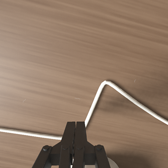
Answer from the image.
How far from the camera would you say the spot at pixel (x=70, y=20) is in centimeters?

14.3 cm.

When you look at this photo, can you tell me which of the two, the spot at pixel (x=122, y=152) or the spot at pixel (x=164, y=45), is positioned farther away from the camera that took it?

The spot at pixel (x=122, y=152).

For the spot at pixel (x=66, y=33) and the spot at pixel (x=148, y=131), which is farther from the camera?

The spot at pixel (x=148, y=131).

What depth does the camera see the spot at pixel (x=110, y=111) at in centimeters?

17.4 cm.

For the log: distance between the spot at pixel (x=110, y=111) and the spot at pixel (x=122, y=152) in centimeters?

6.8 cm.

